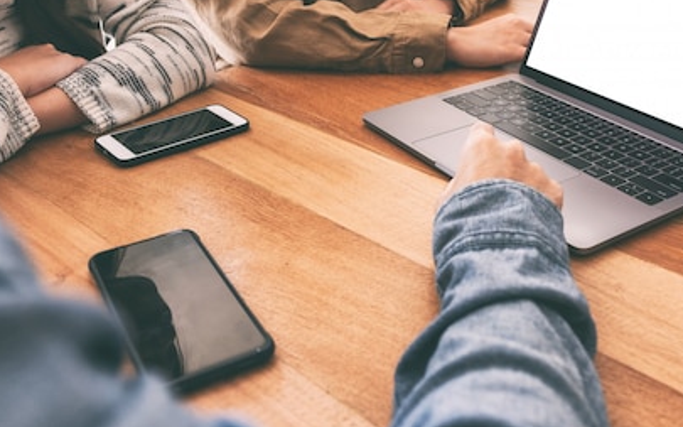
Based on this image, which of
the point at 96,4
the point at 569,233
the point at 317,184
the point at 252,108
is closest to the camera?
the point at 569,233

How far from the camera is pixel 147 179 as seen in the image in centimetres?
77

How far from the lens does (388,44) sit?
1022 mm

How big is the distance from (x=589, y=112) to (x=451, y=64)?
0.88 feet

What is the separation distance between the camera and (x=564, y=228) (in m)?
0.60

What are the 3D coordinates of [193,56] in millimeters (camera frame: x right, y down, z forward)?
(-200, -213, 980)

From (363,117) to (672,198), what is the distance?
38cm

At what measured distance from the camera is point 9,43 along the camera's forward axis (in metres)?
1.02

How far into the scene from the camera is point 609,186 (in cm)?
68

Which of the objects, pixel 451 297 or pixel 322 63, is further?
pixel 322 63

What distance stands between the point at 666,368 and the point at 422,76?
630 millimetres

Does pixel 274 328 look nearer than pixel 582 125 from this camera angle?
Yes

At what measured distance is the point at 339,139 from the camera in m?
0.84

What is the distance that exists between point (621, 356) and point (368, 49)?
65 centimetres

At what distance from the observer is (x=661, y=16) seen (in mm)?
786

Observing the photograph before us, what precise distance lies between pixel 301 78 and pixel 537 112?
36cm

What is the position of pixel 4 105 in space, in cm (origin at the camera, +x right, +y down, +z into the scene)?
(-37, -12, 83)

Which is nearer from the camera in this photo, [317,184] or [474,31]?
[317,184]

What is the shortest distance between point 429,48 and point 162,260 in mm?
555

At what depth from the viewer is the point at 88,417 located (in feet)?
0.75

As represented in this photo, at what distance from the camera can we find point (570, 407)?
0.38 metres

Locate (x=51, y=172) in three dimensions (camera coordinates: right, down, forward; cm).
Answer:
(-31, -5, 81)

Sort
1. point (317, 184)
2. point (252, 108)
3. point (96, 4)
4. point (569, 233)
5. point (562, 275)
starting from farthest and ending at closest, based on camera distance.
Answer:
point (96, 4) → point (252, 108) → point (317, 184) → point (569, 233) → point (562, 275)
